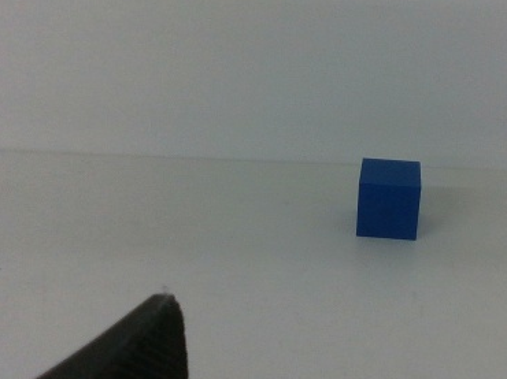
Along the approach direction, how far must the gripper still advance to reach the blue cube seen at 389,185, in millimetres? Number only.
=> 360
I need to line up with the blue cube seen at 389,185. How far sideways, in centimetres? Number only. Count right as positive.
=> 3.1
